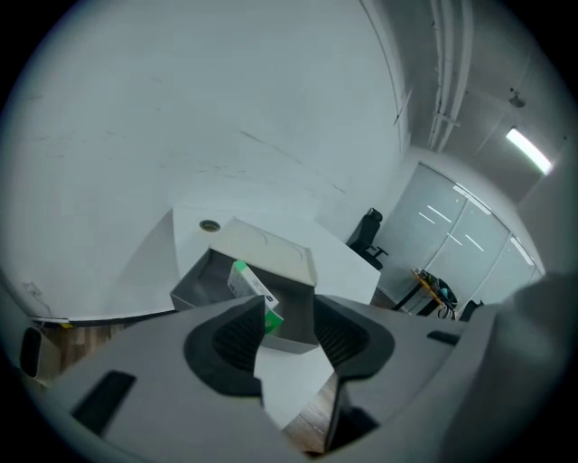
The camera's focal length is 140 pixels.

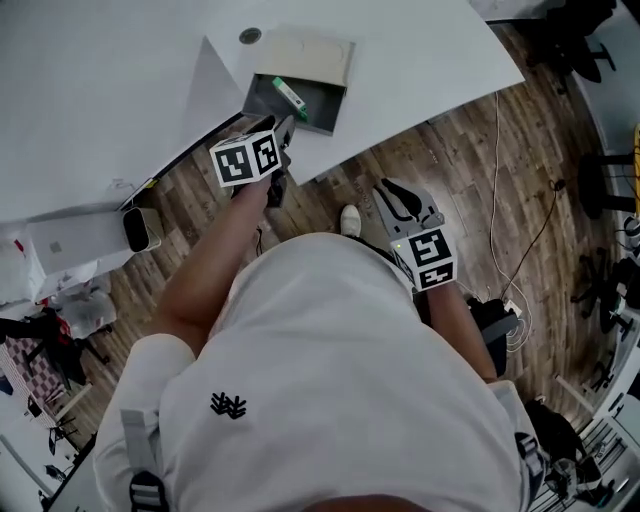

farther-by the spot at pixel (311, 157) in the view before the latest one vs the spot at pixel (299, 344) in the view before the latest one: 42.3 cm
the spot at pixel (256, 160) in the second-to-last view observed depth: 41.8 cm
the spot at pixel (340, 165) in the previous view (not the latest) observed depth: 76.2 cm
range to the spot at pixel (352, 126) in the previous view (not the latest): 61.0 cm
